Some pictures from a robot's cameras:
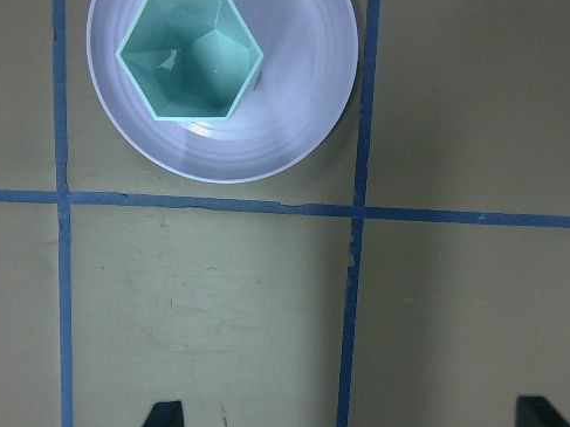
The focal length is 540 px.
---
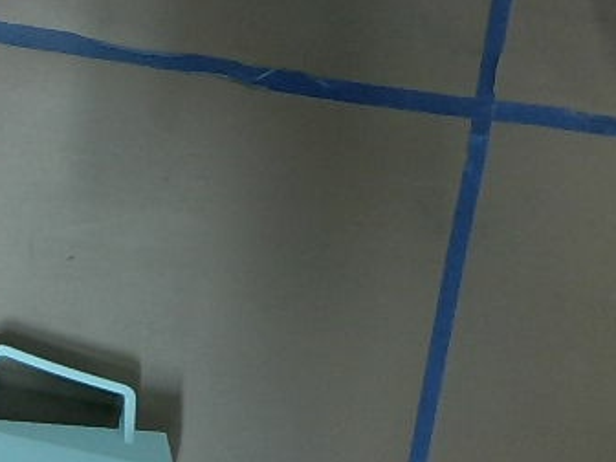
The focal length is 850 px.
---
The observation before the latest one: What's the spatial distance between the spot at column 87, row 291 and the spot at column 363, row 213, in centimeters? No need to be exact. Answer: around 24 cm
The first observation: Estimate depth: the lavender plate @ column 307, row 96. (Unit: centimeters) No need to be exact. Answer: around 43 cm
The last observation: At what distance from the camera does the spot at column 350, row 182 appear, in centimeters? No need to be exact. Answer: around 41 cm
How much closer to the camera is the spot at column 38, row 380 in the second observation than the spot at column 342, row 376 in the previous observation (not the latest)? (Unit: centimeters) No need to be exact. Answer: 7 cm
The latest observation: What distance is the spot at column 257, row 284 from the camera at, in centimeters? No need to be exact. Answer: around 41 cm
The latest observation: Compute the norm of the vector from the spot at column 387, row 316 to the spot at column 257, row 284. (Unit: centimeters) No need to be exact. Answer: around 7 cm
